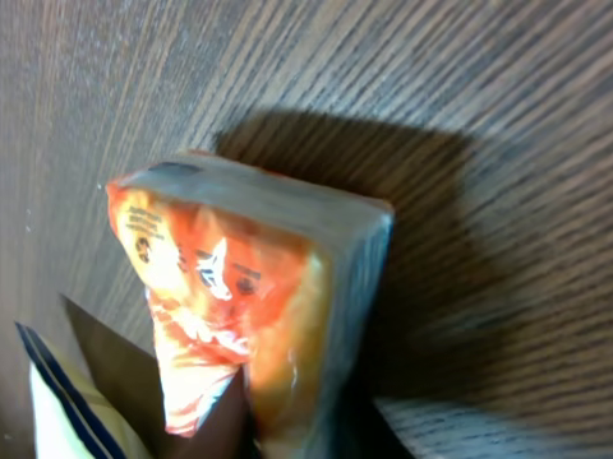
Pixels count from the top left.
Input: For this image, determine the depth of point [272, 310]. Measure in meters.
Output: 0.066 meters.
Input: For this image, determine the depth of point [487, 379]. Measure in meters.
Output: 0.075 meters.
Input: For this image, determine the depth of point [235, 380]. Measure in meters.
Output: 0.080 meters.
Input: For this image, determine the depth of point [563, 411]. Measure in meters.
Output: 0.068 meters.
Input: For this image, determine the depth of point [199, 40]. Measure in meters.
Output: 0.089 meters.
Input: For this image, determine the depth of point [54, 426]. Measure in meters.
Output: 0.164 meters.
